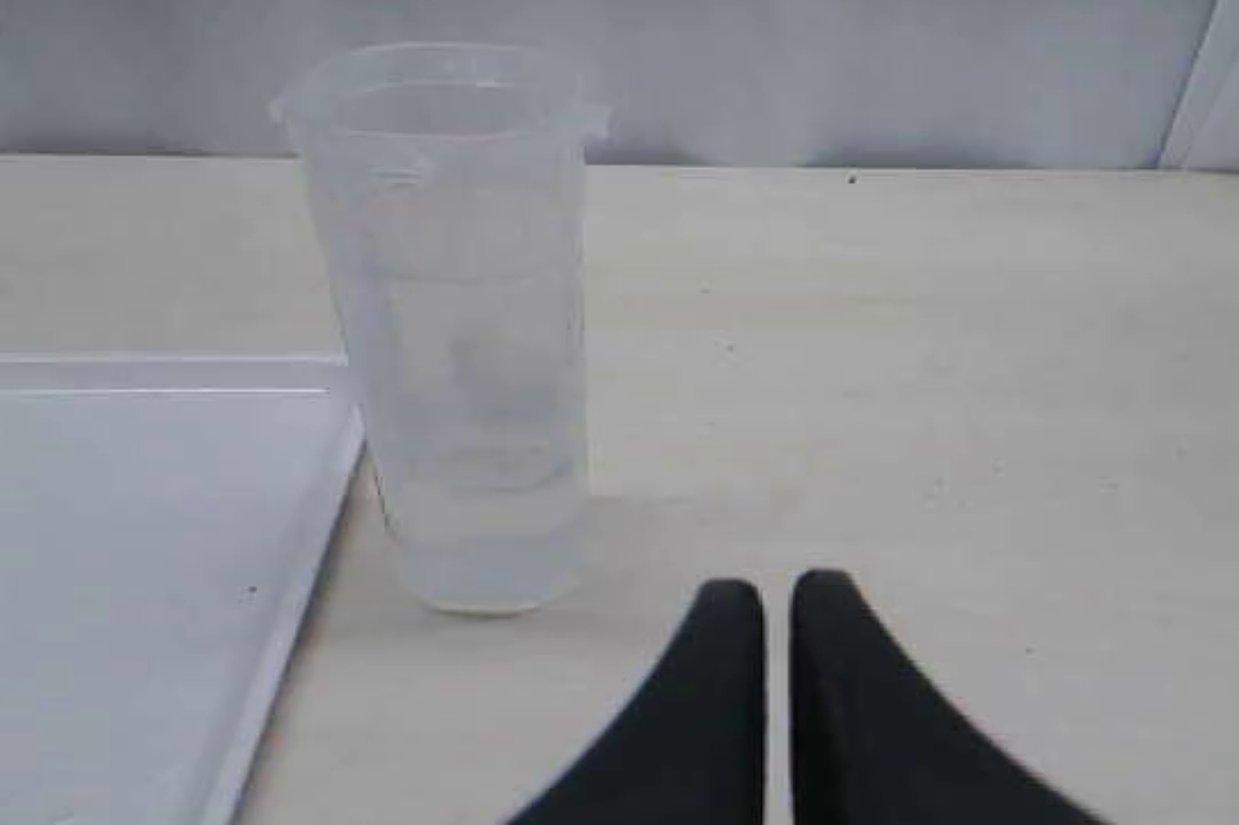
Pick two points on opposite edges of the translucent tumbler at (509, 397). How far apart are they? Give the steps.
Real size ~ 18.7 cm
Edges: (417, 44), (560, 589)
Size in the image = sqrt((560 - 417)**2 + (589 - 44)**2) = 563 px
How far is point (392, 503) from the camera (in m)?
0.366
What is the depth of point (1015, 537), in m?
0.434
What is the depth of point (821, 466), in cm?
46.7
